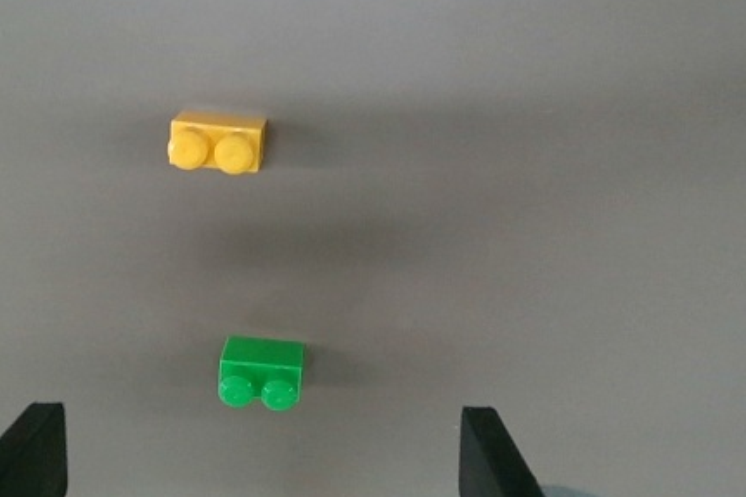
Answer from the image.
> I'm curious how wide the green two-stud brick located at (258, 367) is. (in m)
0.04 meters
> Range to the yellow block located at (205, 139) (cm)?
45 centimeters
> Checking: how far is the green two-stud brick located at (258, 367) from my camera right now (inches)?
20 inches
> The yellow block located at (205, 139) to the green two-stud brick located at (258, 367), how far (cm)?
18 centimeters
